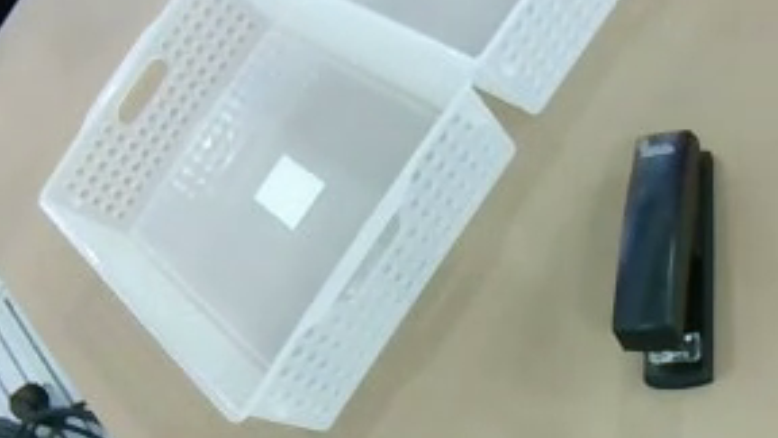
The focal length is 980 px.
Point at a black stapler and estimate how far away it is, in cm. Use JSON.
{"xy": [665, 290], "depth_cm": 41.2}
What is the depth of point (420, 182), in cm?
49.0
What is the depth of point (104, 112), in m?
0.639
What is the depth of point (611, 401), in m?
0.463
